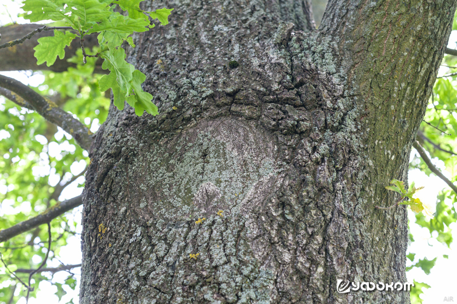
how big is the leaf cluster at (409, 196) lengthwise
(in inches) ~3.0 inches
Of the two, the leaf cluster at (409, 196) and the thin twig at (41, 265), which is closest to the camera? The leaf cluster
